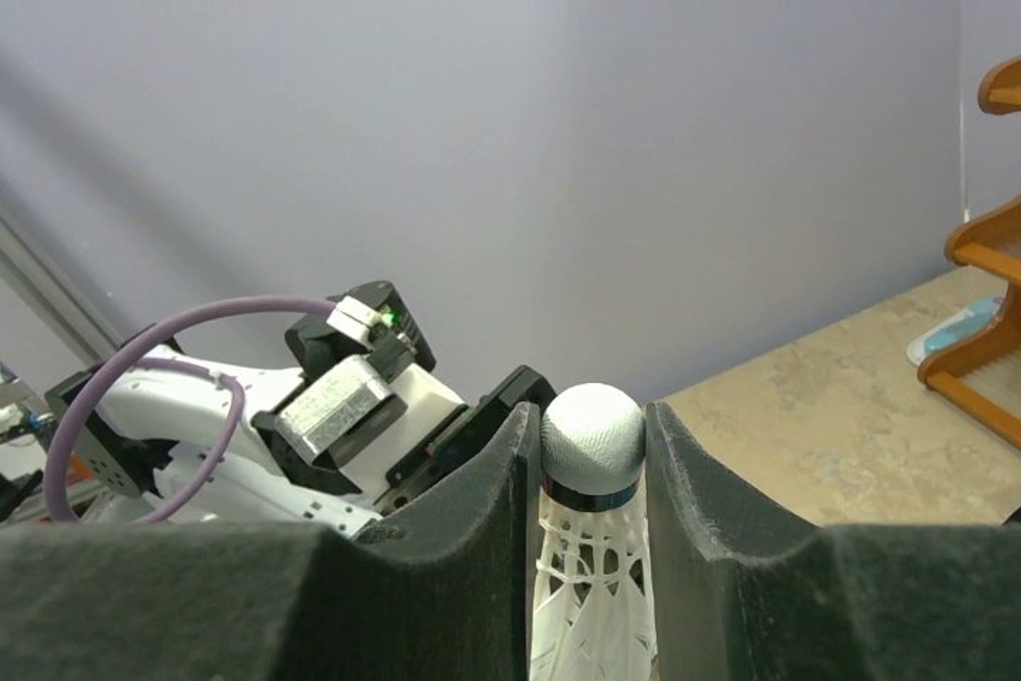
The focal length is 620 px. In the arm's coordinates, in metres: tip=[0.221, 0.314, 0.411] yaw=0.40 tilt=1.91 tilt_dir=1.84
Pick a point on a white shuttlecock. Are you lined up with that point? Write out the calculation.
White shuttlecock: at (592, 623)
Spot straight below the gripper: (594, 413)
Offset right in the image ≈ -0.017 m
Offset up in the image ≈ -0.021 m
Image right, in the arm's axes = (cos(yaw), sin(yaw)) = (cos(0.40), sin(0.40)) = (0.921, 0.389)
Image up, in the arm's axes = (-sin(yaw), cos(yaw)) = (-0.389, 0.921)
Move = offset right * image right + offset up * image up = -0.017 * (0.921, 0.389) + (-0.021) * (-0.389, 0.921) = (-0.007, -0.026) m
Target = tip + move = (0.221, 0.314) + (-0.007, -0.026) = (0.214, 0.288) m
Distance to move = sqrt((-0.007)^2 + (-0.026)^2) = 0.027 m
Lined up (within 0.02 m)? 0.027 >= 0.02, so no
